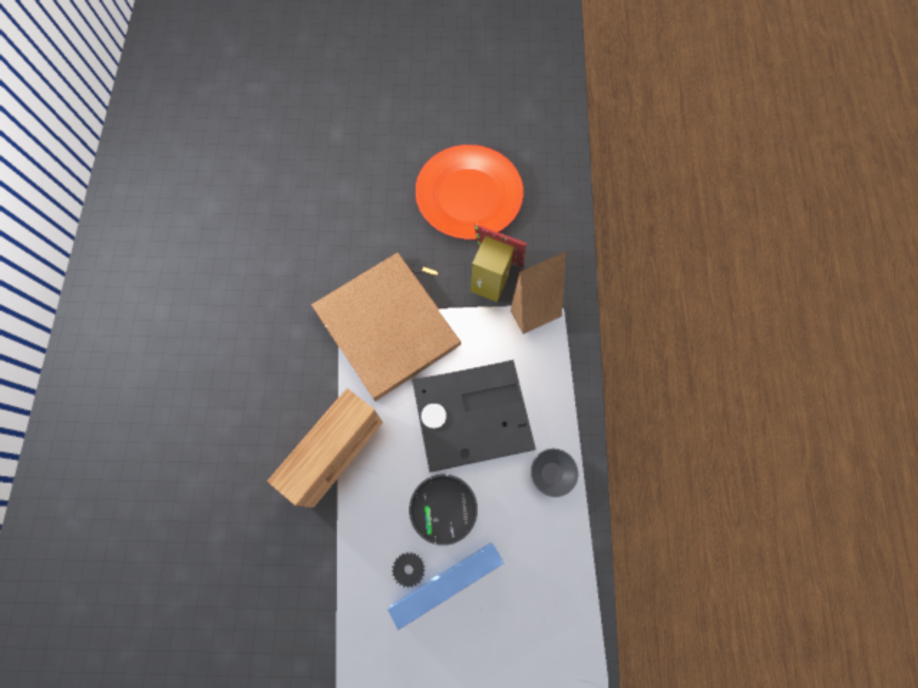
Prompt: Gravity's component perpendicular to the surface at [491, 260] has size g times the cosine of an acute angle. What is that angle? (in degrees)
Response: 1°

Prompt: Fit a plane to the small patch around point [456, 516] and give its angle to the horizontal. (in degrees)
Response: 0°

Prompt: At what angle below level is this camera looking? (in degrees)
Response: 72°

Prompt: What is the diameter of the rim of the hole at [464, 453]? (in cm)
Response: 1.7 centimeters

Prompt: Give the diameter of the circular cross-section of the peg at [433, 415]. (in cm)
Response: 4.1 centimeters

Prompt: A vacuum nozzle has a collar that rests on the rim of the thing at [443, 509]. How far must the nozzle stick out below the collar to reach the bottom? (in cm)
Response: 2.7 centimeters

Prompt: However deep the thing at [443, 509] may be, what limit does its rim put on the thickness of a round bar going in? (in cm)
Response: 10.3 centimeters

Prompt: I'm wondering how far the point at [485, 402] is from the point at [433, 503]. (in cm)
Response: 19.3 centimeters

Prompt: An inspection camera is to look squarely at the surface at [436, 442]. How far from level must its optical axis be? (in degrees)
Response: 90°

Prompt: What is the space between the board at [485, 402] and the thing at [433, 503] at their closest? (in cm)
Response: 0.9 centimeters

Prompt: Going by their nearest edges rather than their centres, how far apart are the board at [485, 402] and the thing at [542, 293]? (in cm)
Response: 5.6 centimeters

